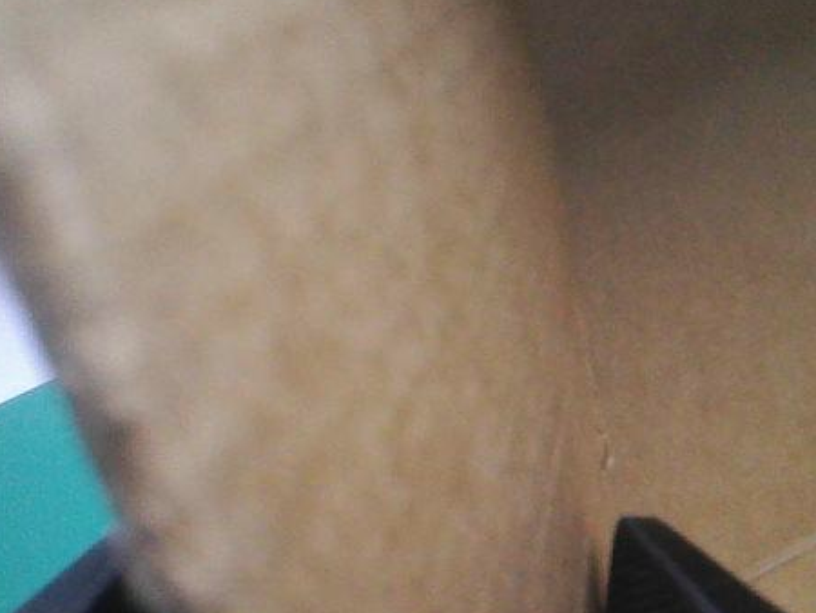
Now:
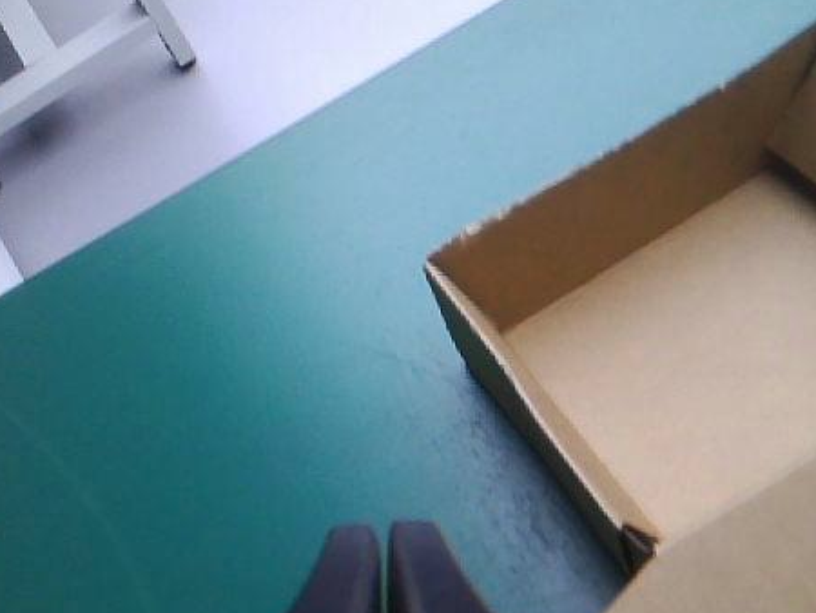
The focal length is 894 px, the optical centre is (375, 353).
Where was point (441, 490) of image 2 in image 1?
out of view
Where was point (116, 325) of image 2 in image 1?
out of view
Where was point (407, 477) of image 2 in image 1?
out of view
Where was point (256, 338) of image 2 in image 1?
hidden
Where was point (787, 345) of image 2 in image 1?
out of view
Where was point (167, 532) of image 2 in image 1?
out of view
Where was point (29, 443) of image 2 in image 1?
out of view
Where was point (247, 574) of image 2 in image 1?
out of view
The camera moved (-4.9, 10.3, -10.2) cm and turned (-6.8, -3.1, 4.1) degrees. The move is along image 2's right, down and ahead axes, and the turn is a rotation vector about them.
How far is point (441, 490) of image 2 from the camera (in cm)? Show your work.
In image 1: out of view, so can't triangulate
Depth by eye ≈ 53.1 cm
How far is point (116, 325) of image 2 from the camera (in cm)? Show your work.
In image 1: out of view, so can't triangulate
Depth by eye ≈ 68.2 cm
